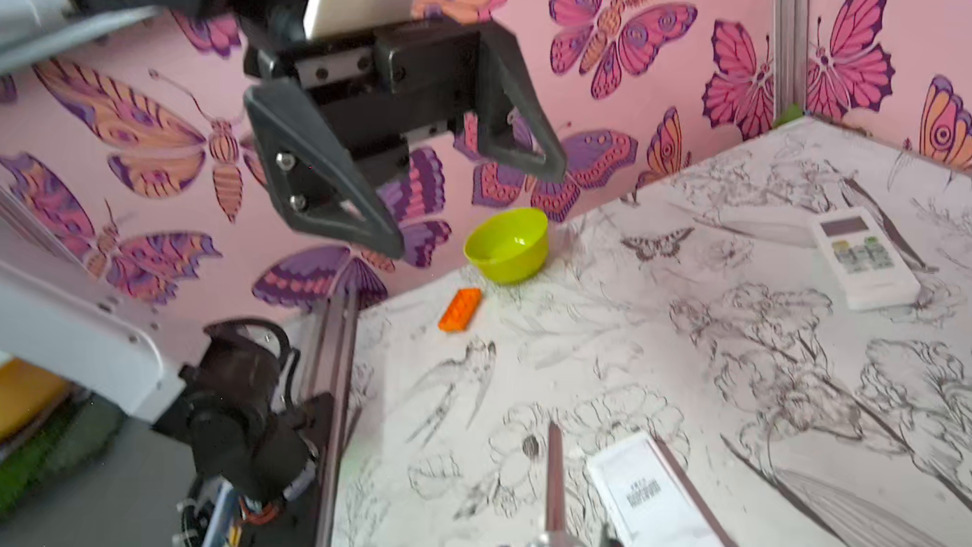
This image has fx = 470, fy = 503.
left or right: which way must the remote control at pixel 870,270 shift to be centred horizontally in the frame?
Left.
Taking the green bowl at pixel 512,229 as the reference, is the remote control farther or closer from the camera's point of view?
Closer.
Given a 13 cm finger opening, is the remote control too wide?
No.
